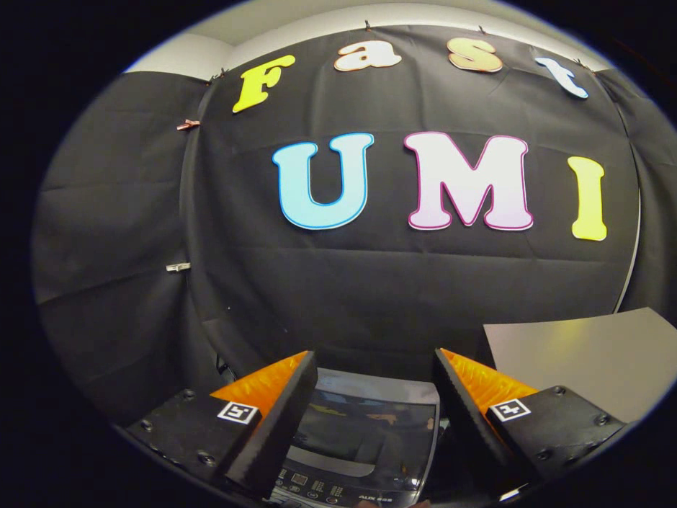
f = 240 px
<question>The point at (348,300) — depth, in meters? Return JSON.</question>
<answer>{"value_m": 0.722}</answer>
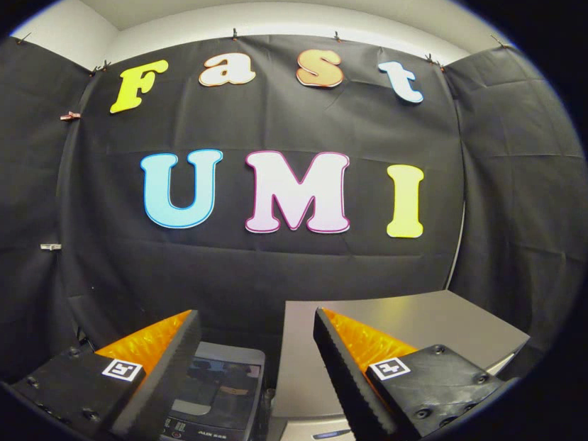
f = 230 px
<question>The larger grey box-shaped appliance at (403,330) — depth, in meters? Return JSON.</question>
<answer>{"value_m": 0.303}</answer>
